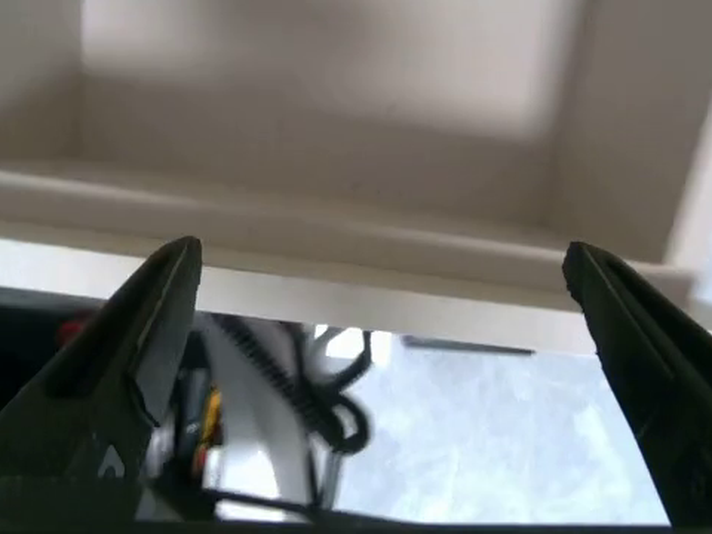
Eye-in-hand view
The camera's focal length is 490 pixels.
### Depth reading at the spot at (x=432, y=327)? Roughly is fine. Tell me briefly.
Around 21 cm.

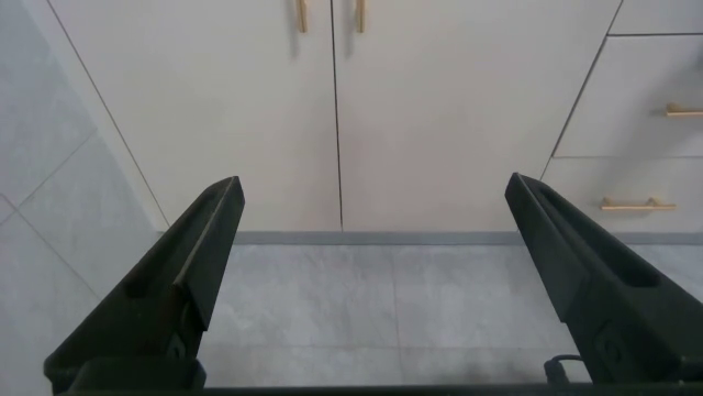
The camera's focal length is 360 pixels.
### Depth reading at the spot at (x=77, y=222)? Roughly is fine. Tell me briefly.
Around 54 cm.

